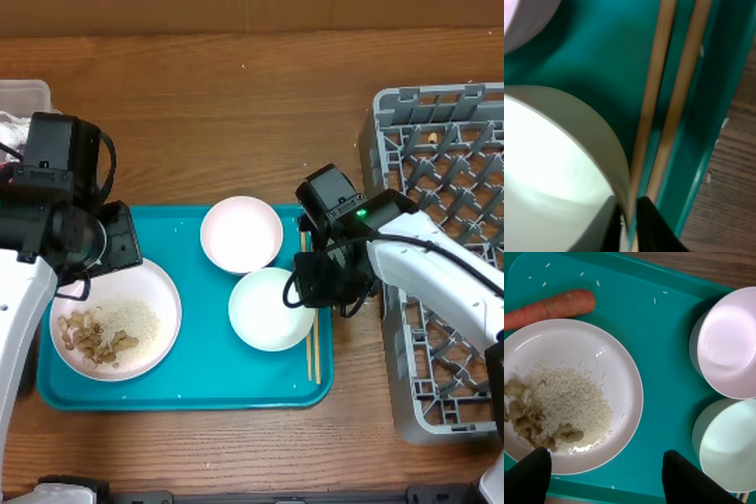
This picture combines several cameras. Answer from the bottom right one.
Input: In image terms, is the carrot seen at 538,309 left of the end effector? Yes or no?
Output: yes
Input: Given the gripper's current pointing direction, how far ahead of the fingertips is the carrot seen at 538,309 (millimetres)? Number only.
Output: 170
